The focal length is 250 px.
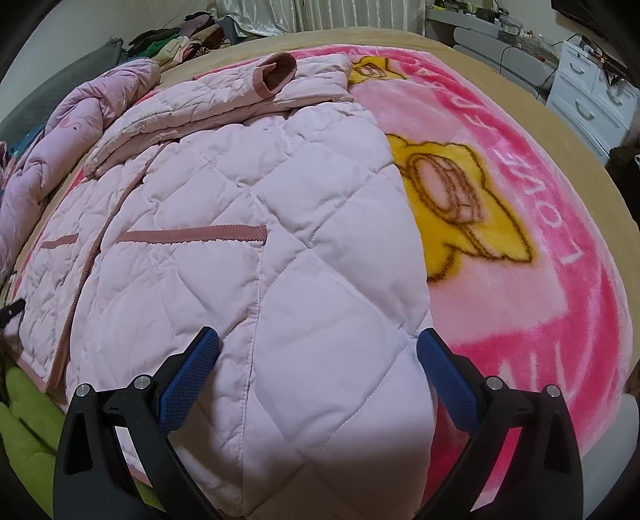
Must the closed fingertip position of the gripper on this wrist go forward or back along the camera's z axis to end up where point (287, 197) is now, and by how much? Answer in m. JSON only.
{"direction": "forward", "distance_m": 0.026}

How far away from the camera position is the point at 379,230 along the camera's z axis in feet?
0.422

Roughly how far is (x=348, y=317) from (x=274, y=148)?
15.2 centimetres

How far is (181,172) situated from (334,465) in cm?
25.0

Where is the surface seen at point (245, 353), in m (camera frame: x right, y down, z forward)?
(-0.034, 0.042, 0.106)

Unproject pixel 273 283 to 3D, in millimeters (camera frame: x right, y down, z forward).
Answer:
(-23, 11, 124)

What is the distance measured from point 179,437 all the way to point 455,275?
18.2cm

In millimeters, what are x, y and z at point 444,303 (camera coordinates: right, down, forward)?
(75, 25, 131)

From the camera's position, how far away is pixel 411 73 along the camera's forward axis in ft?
1.128

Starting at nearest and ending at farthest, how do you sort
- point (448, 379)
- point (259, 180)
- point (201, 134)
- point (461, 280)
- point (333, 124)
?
point (448, 379), point (461, 280), point (259, 180), point (333, 124), point (201, 134)

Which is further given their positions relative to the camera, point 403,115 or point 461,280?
point 403,115

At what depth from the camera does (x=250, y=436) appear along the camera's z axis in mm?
84

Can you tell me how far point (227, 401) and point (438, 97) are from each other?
415mm

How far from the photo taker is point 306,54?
491 millimetres

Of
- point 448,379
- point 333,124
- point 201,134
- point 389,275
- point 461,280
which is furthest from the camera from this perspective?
point 201,134

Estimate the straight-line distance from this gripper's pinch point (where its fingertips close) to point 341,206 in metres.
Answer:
0.072

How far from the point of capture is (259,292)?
0.403ft

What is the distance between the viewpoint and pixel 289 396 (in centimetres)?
8.9

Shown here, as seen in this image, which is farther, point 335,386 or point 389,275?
point 389,275

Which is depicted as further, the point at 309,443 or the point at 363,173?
the point at 363,173

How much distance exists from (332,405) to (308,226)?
0.095 m

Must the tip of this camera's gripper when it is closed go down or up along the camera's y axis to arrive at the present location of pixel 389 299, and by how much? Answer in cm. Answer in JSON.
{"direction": "up", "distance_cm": 1.9}

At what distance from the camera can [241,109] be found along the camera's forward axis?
239 mm

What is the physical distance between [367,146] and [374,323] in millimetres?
135

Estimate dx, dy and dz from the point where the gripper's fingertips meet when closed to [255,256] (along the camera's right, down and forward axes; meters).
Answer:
(-0.036, -0.040, 0.006)

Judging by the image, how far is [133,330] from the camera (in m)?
0.106

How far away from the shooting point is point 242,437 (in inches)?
3.30
